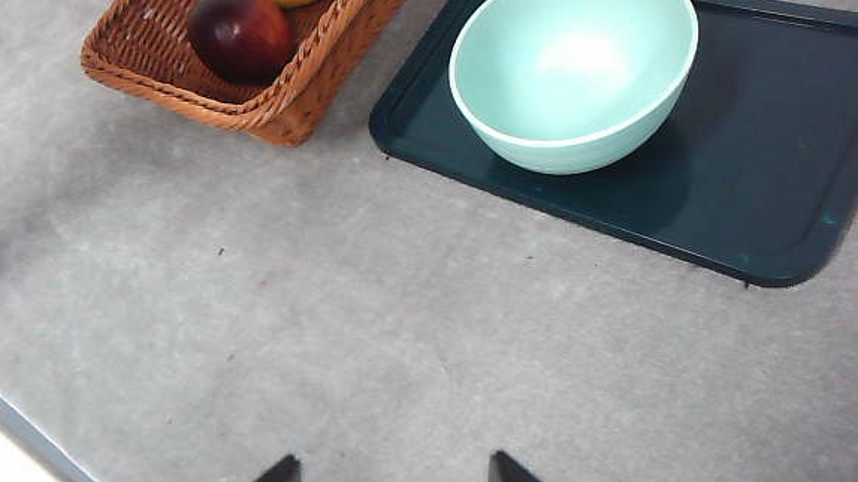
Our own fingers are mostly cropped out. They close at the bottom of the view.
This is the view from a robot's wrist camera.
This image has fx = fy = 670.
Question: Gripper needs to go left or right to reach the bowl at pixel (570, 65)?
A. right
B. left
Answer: A.

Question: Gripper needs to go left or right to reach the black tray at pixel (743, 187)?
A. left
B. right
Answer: B.

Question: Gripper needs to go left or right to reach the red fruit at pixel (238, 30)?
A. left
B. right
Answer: A.

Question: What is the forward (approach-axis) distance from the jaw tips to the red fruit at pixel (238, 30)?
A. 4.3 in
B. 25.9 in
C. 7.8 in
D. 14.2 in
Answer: D.

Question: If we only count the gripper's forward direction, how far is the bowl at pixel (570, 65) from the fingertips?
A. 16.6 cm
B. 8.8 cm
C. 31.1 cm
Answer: C.

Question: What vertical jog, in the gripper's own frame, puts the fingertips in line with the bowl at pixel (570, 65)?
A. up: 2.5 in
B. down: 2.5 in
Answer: A.

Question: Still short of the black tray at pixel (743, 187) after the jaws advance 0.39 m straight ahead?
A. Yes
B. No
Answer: B.

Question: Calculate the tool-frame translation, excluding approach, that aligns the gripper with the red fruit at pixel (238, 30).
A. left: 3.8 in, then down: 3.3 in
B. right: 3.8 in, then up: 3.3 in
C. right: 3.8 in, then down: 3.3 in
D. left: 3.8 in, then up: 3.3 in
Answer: D.

